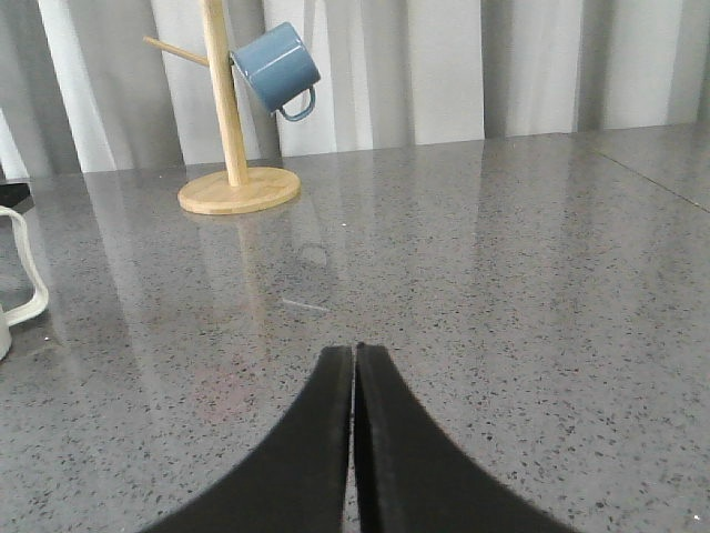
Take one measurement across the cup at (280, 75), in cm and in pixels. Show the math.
Real size: about 6.8 cm
Opposite edges: (255, 92), (311, 56)
Size in the image = sqrt((311 - 255)^2 + (92 - 56)^2) = 67 px
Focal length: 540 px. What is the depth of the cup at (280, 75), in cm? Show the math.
Depth = focal length * real size / size in the image = 540 * 6.8 / 67 = 54.8 cm
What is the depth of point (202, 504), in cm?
6.1
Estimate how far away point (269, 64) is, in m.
0.54
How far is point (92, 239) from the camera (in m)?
0.52
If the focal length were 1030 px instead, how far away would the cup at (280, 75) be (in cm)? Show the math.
Depth = focal length * real size / size in the image = 1030 * 6.8 / 67 = 104.5 cm
